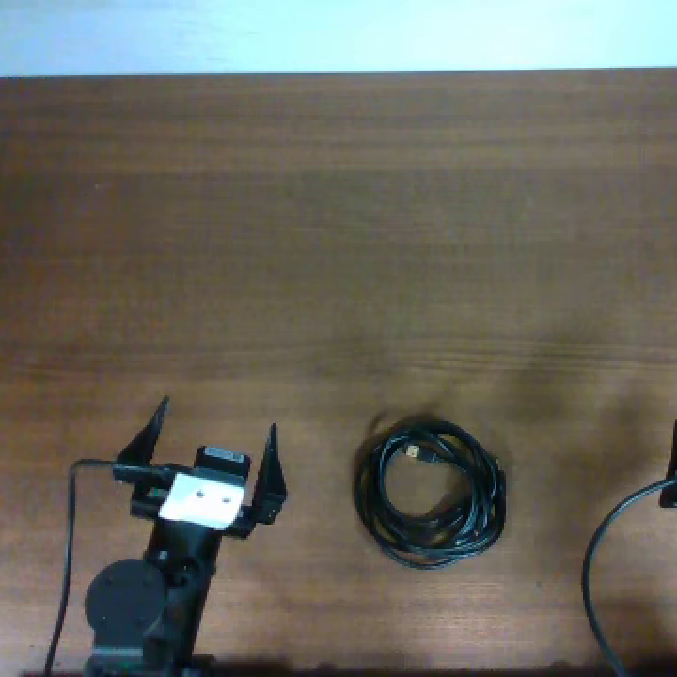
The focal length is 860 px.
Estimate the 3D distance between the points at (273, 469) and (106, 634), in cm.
19.5
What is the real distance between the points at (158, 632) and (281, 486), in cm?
16.0
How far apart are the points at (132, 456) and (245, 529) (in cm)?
11.0
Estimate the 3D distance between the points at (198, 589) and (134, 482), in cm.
10.6
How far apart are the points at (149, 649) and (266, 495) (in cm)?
15.7
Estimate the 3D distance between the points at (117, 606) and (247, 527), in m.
0.135
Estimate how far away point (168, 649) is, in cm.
64.7
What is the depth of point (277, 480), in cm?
72.7
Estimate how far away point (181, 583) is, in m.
0.683
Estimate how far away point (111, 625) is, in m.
0.589
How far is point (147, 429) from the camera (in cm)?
71.6
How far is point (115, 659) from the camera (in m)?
0.581
